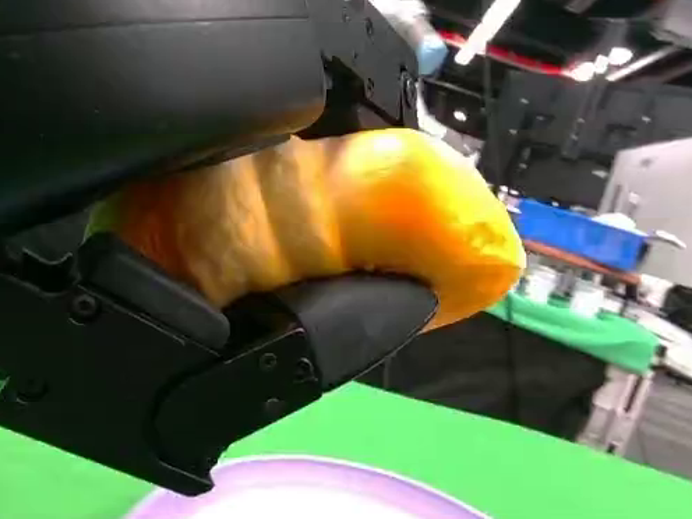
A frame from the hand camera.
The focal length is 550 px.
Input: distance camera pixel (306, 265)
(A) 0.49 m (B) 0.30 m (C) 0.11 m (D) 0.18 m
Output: (C)
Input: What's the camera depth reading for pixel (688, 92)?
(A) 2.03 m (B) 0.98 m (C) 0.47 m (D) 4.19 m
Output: (A)
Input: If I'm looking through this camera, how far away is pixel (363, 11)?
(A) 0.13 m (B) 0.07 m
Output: (A)
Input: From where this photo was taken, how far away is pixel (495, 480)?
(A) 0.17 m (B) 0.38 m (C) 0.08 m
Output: (B)
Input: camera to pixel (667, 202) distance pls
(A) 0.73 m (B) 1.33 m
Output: (B)
